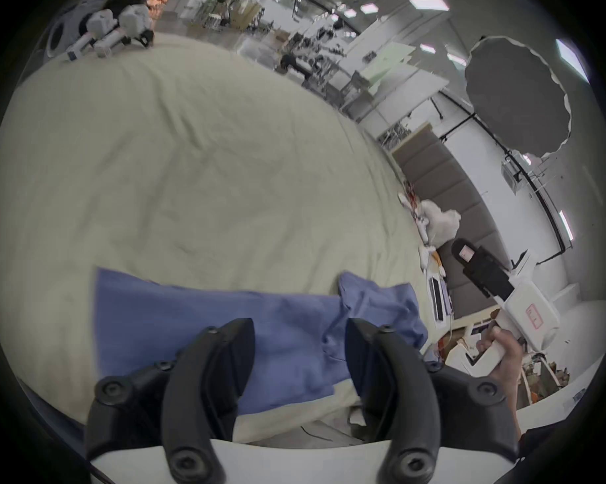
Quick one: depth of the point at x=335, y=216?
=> About 333 mm
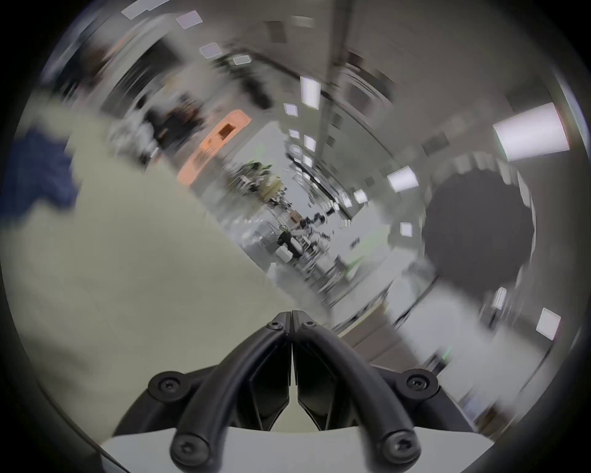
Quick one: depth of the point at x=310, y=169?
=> About 6102 mm
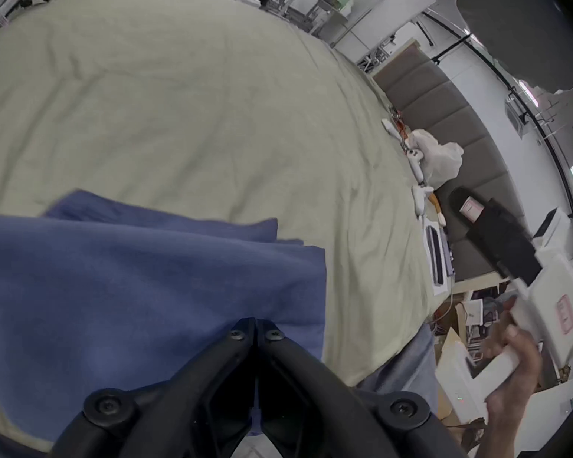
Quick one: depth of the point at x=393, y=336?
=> About 242 mm
